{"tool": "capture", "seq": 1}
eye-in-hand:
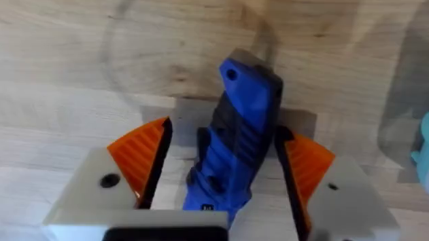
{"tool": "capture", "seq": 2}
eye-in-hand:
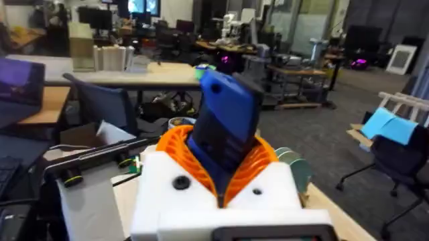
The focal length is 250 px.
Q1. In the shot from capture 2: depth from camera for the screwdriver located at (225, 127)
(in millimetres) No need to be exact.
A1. 168mm

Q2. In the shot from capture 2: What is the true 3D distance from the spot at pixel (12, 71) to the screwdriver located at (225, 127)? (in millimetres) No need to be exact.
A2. 1588mm

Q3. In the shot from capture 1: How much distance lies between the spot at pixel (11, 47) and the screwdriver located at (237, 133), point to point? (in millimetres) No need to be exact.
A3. 186mm

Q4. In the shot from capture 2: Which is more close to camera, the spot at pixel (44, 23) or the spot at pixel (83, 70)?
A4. the spot at pixel (83, 70)

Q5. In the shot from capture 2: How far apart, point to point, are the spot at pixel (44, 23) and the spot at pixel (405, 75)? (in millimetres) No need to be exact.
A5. 8302mm

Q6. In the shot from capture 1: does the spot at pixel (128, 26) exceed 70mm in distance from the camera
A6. yes

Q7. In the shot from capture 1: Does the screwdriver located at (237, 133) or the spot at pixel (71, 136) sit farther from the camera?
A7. the spot at pixel (71, 136)

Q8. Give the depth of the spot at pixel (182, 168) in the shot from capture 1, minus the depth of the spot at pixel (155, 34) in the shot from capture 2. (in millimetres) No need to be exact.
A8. -4545mm

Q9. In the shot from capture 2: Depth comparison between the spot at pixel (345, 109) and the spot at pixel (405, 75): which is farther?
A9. the spot at pixel (405, 75)

